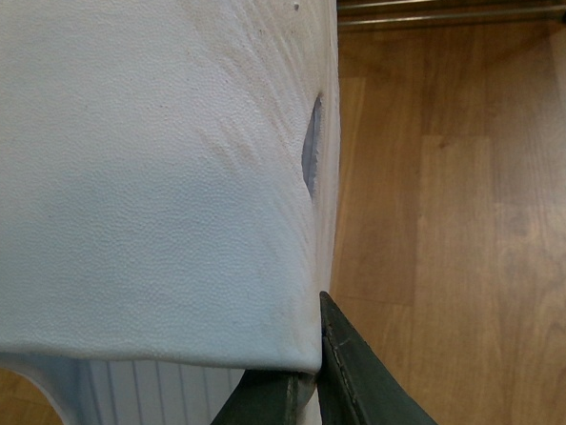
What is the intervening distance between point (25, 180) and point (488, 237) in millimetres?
525

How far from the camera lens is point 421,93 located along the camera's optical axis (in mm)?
626

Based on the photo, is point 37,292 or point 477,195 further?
point 477,195

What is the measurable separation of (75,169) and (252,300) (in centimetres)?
3.9

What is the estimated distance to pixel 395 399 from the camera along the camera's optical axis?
6.4cm

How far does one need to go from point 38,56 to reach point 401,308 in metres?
0.47

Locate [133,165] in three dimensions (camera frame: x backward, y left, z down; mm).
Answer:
(-65, 26, -8)

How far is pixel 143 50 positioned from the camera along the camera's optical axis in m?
0.07

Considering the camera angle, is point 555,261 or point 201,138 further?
point 555,261

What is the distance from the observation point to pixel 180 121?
0.217 feet

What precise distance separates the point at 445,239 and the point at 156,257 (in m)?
0.50

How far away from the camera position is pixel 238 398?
6.1cm

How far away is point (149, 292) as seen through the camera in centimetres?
6.2

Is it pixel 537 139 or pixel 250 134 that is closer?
pixel 250 134

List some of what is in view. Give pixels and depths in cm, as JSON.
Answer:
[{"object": "pale blue sandal", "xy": [152, 177], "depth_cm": 6.5}]

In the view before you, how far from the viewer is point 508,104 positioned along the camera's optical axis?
22.90 inches

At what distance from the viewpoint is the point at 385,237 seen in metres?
0.52

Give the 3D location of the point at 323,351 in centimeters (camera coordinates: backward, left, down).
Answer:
(-7.5, -0.8, 2.7)
